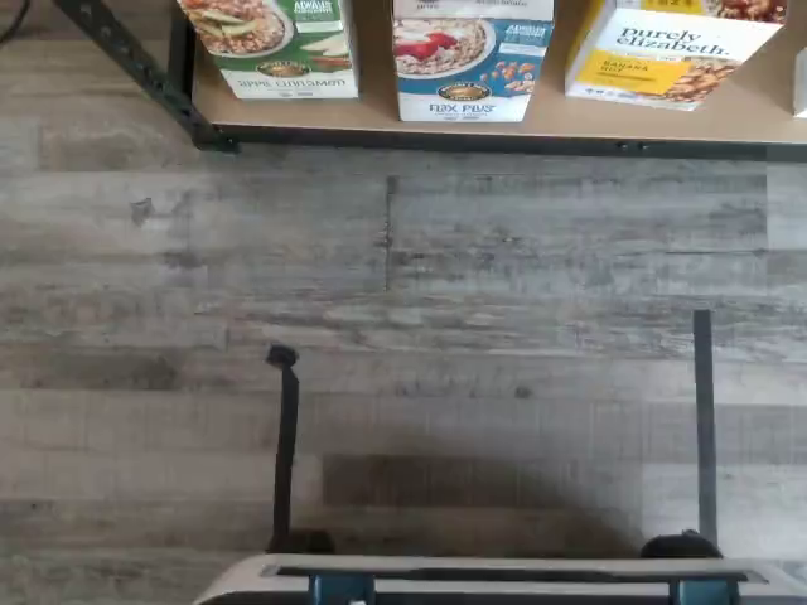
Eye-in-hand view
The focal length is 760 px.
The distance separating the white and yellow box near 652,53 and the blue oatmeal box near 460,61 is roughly 6.5 in.
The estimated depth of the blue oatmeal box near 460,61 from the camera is 25.4 in.
